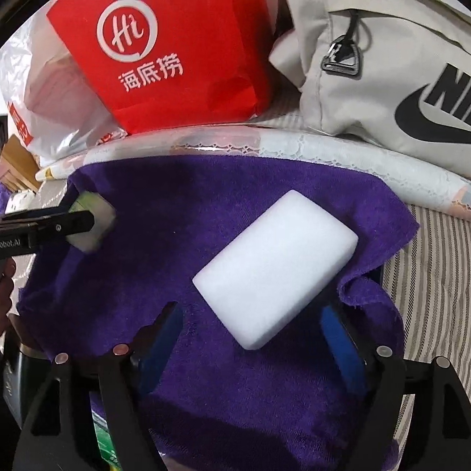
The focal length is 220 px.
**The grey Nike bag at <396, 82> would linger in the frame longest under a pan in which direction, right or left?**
right

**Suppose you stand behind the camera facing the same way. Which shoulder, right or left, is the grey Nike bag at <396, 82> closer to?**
right

